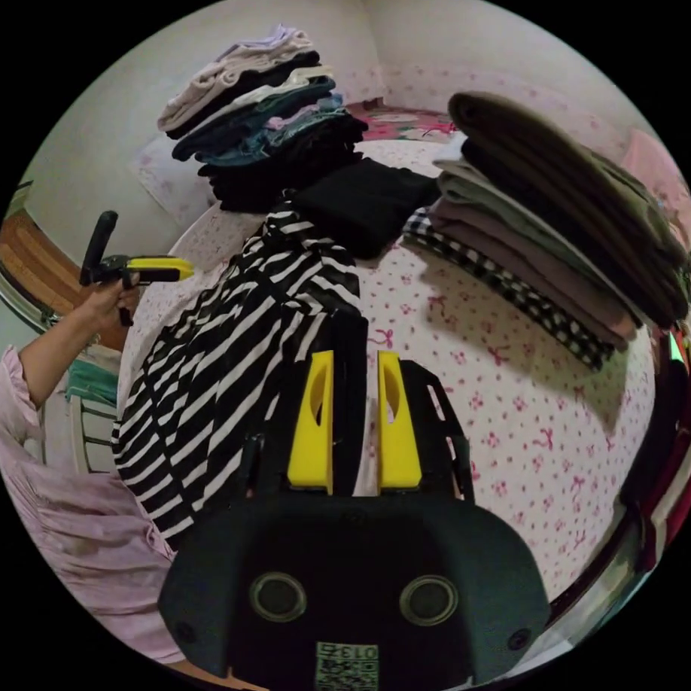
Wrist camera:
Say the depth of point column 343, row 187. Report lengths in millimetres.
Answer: 256 millimetres, roughly.
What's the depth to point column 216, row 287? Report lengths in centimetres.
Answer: 29.7 centimetres from the camera.
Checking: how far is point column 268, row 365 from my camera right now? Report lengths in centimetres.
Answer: Its depth is about 21.8 centimetres.
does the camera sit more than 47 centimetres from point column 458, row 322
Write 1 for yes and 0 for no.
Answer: 0
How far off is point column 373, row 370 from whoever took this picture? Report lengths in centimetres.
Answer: 19.8 centimetres from the camera.
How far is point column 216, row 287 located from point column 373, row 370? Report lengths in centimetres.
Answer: Around 28.0 centimetres.
